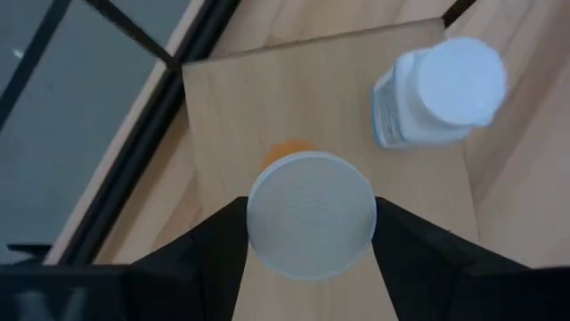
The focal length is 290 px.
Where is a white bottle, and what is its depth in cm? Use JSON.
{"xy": [438, 96], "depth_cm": 12.4}
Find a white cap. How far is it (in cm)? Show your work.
Location: (461, 74)
Edge pixels: (416, 81), (506, 81)
Apparent size = 506 − 416 = 90 px
Real size ≈ 3.8 cm
Depth = focal length × real size ÷ apparent size = 290 × 3.8 ÷ 90 = 12.2 cm
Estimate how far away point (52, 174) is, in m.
1.175
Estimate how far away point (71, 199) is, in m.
1.170
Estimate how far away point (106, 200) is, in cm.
25.5
